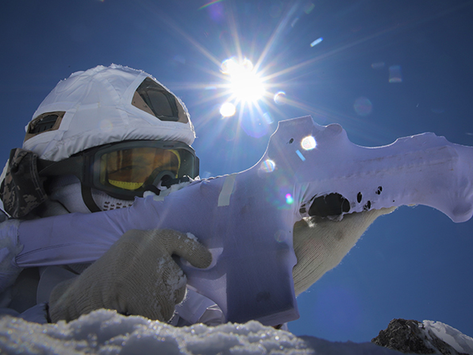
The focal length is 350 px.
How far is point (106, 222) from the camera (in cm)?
47.1
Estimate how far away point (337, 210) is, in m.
0.443
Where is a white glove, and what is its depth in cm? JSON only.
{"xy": [132, 277], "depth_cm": 35.2}
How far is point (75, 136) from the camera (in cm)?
53.6
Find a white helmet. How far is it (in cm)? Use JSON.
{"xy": [101, 144], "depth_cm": 54.0}
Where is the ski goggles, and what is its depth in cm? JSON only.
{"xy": [128, 166], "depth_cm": 54.0}
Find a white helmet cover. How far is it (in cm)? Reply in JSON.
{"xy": [102, 113], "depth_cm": 55.0}
